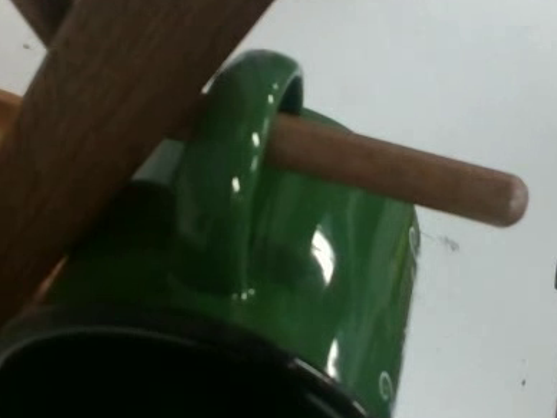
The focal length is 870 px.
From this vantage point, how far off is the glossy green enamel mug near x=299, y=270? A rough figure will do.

6 inches

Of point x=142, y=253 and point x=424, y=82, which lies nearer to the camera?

Point x=142, y=253

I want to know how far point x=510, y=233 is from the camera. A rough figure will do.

16 inches

